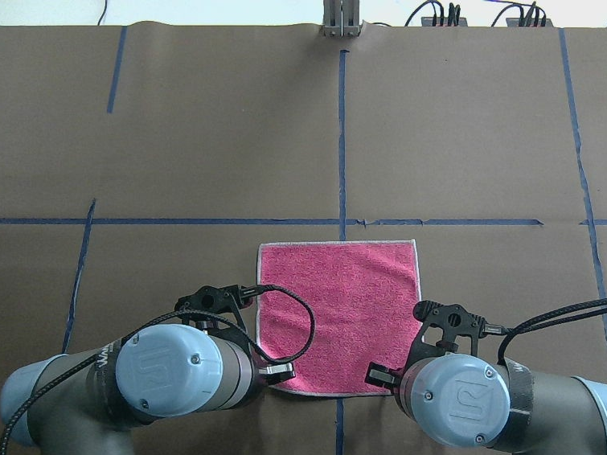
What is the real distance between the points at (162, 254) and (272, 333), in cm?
22.0
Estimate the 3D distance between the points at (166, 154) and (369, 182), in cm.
34.1
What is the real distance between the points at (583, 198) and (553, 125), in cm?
15.0
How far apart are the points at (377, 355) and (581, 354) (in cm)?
29.9
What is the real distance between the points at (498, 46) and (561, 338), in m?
0.55
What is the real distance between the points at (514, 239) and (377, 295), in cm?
23.8
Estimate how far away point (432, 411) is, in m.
0.46
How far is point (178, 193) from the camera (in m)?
0.91
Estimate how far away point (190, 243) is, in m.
0.89
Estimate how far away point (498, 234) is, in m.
0.89
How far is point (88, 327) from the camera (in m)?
0.83
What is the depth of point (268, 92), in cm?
98.4
